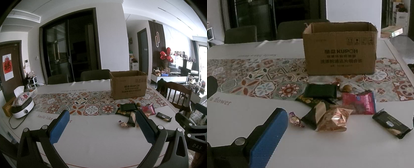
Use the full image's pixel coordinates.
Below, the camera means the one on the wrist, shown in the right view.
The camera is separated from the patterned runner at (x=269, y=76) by 22.4 inches.
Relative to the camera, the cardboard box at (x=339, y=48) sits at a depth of 17.8 inches.
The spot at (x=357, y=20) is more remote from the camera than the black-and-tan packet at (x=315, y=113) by 44.2 inches.
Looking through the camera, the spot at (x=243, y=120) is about 15.0 inches away.
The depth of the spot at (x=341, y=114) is 12.4 inches.
